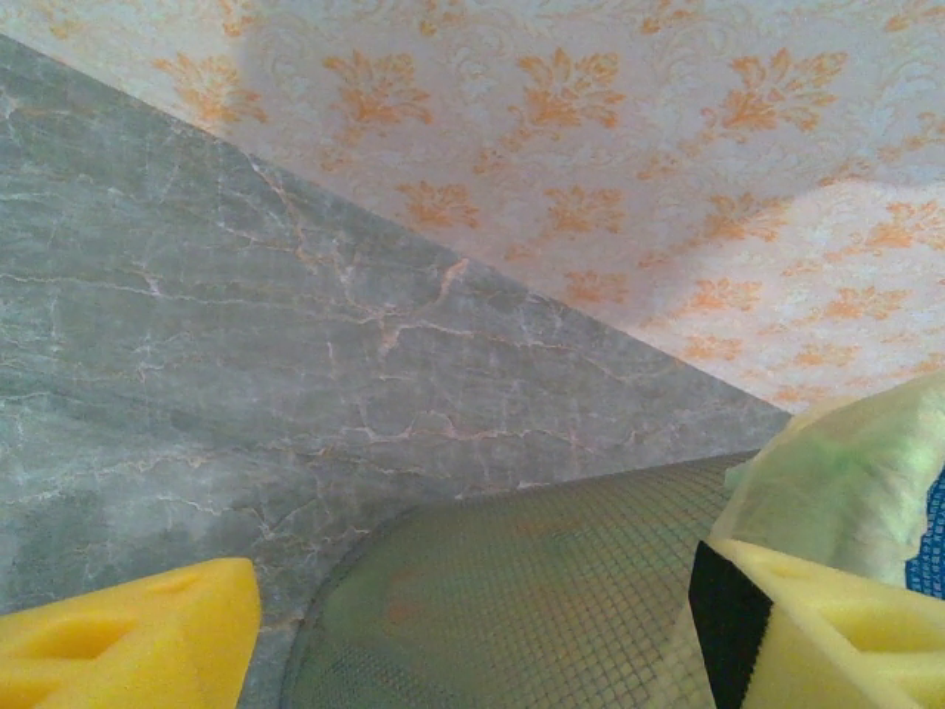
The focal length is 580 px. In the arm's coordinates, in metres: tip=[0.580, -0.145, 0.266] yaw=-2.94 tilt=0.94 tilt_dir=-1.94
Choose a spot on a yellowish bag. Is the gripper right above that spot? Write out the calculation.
Yellowish bag: at (857, 460)
Going straight down, the gripper lands at: (182, 546)
Offset right in the picture: about 0.077 m
Offset up in the picture: about 0.019 m
Picture right, in the arm's axes = (cos(yaw), sin(yaw)) = (cos(-2.94), sin(-2.94)) = (-0.980, -0.200)
Picture up, in the arm's axes = (-sin(yaw), cos(yaw)) = (0.200, -0.980)
Move = offset right * picture right + offset up * picture up = 0.077 * (-0.980, -0.200) + 0.019 * (0.200, -0.980) = (-0.072, -0.034) m
Target = tip + move = (0.580, -0.145) + (-0.072, -0.034) = (0.508, -0.179) m
Length of the move = sqrt((-0.072)^2 + (-0.034)^2) = 0.080 m
Lined up (within 0.02 m)? 0.080 >= 0.02, so no
